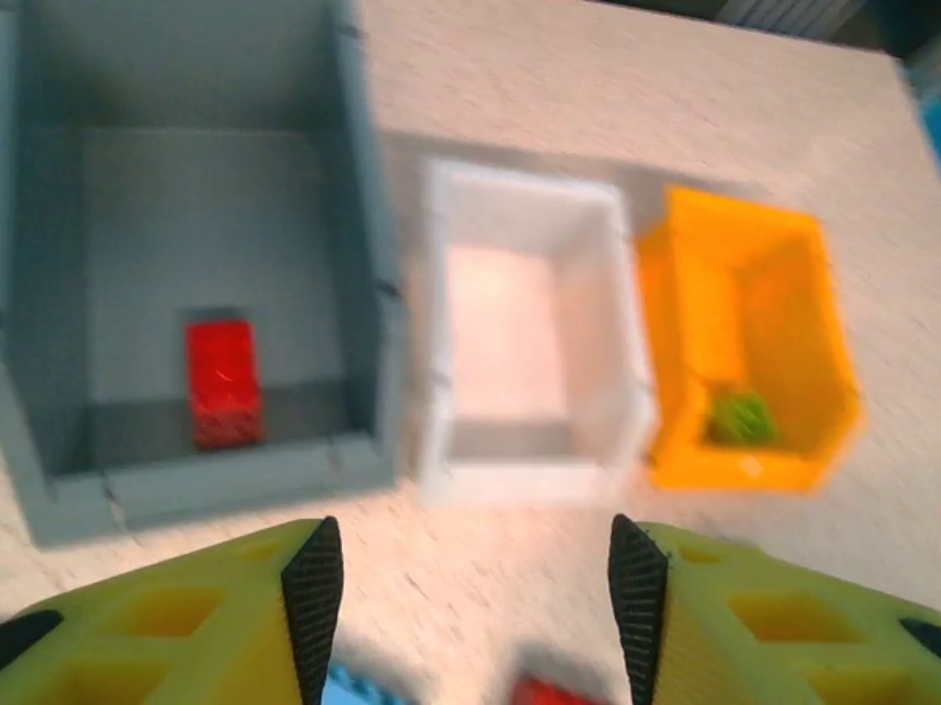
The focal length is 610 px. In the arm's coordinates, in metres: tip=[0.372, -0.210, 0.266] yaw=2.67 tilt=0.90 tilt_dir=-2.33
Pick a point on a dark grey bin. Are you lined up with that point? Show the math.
Dark grey bin: pixel (367, 267)
Spot straight below the gripper: (315, 564)
Error right in the image ≈ 0.000 m
Error up in the image ≈ 0.123 m
Image right, in the arm's axes = (cos(yaw), sin(yaw)) = (cos(2.67), sin(2.67)) = (-0.891, 0.454)
Image up, in the arm's axes = (-sin(yaw), cos(yaw)) = (-0.454, -0.891)
Move = error right * image right + error up * image up = 0.000 * (-0.891, 0.454) + 0.123 * (-0.454, -0.891) = (-0.056, -0.110) m
Target = tip + move = (0.372, -0.210) + (-0.056, -0.110) = (0.316, -0.320) m
Length of the move = sqrt((-0.056)^2 + (-0.110)^2) = 0.123 m
Lined up (within 0.02 m)? 0.123 >= 0.02, so no
